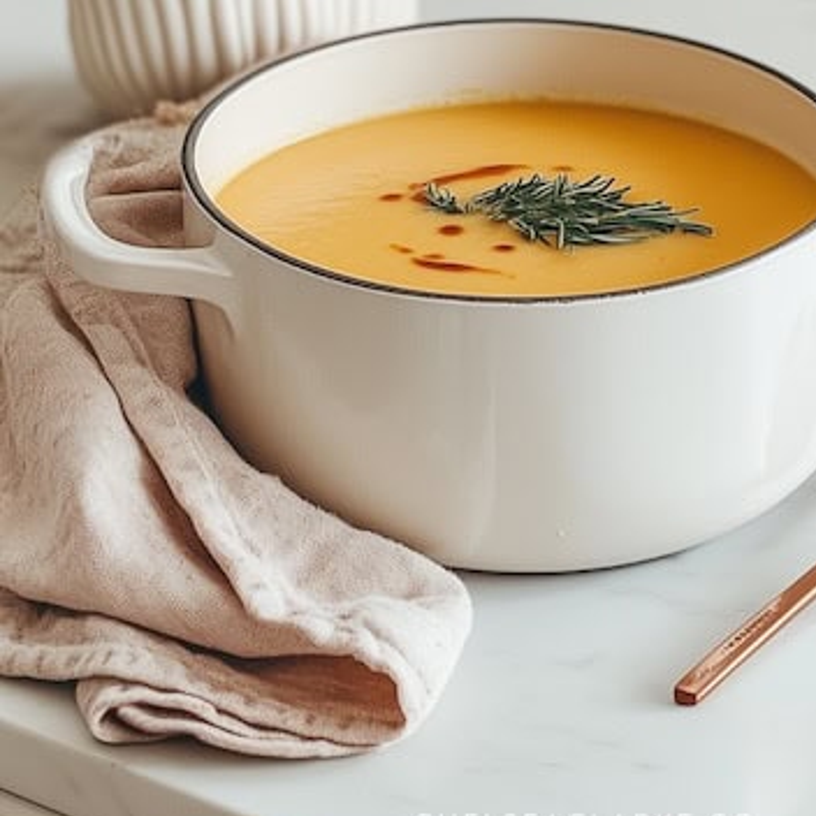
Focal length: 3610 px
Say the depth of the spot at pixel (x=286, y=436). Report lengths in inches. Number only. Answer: 47.8
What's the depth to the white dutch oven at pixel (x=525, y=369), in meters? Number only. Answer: 1.168
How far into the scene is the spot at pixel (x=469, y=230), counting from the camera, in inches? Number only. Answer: 49.8
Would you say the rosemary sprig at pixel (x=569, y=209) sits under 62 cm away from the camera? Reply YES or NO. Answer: NO
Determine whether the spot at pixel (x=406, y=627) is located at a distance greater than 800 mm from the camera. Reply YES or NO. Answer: YES
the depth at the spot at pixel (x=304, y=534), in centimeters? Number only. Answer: 119.5
